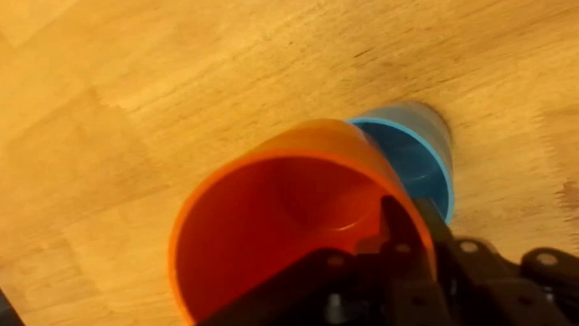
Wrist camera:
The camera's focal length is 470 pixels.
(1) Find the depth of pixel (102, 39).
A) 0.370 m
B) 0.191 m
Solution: A) 0.370 m
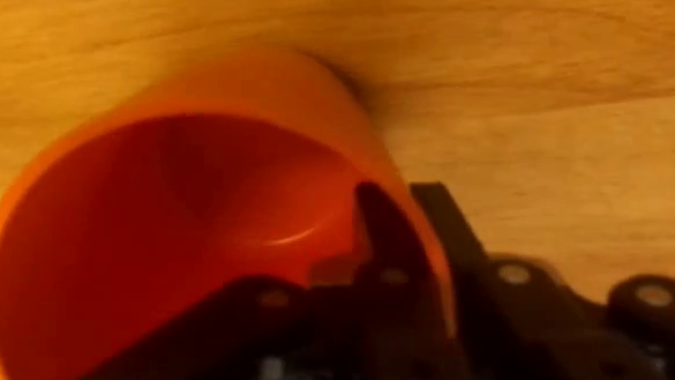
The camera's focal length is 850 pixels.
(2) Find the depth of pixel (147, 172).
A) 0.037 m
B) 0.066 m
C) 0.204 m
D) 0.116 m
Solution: C) 0.204 m
